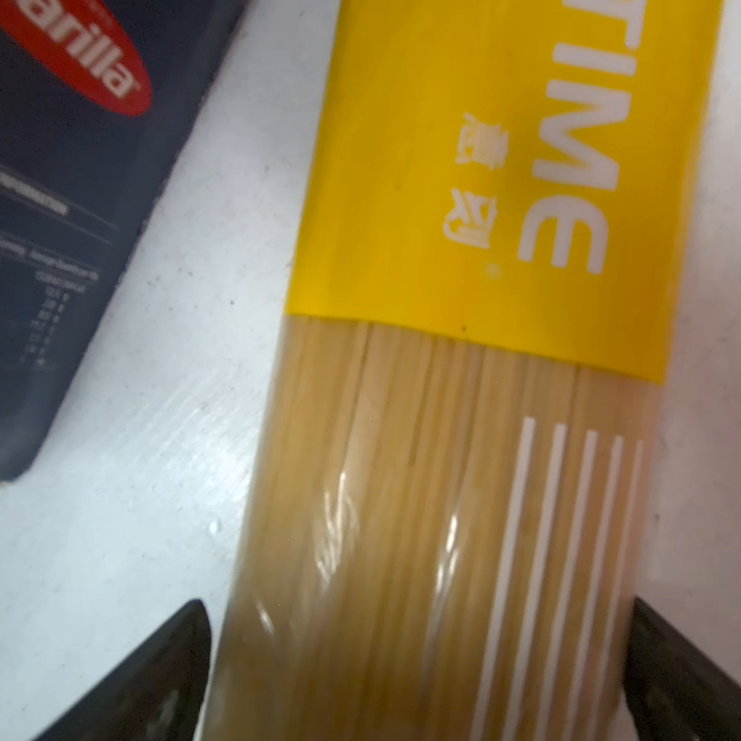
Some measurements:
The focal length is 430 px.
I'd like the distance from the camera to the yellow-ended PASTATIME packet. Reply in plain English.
In this image, the depth of the yellow-ended PASTATIME packet is roughly 3.1 inches.
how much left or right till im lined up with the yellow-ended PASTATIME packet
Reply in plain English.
The lateral shift required before the jaws line up with the yellow-ended PASTATIME packet is 0.6 inches right.
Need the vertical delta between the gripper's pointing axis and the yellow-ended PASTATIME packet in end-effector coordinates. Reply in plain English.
In end-effector coordinates, the vertical delta from the gripper's pointing axis to the yellow-ended PASTATIME packet is 3.2 inches up.
